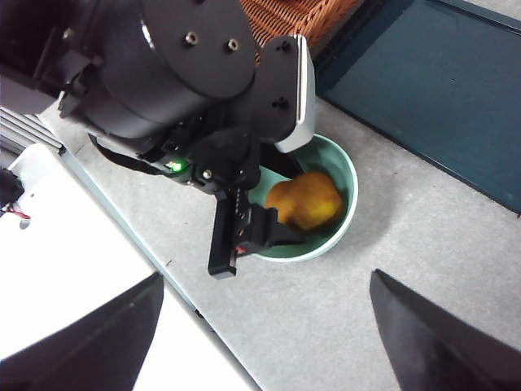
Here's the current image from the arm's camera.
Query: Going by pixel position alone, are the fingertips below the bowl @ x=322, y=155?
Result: yes
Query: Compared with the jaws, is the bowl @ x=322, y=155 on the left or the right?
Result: right
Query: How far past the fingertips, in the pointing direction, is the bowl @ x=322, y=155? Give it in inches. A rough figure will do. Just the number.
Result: 9
